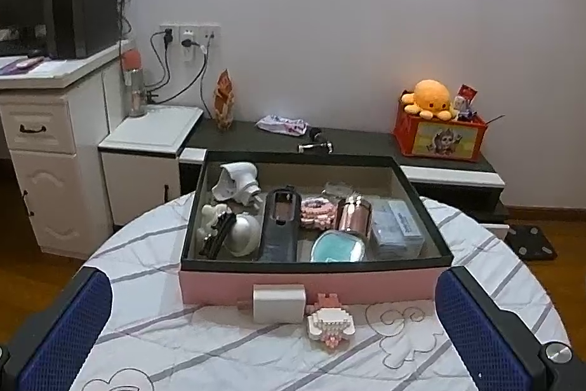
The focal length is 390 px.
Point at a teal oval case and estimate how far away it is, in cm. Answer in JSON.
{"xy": [338, 247], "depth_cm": 40.9}
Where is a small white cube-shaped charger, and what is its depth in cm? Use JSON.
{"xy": [278, 302], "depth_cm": 34.8}
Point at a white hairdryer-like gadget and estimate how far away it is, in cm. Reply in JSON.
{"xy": [239, 182], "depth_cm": 51.7}
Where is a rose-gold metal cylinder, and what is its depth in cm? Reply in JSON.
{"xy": [354, 213], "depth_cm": 44.3}
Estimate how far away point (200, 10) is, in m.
1.437
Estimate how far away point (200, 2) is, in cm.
142.4
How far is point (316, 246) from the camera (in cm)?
41.4
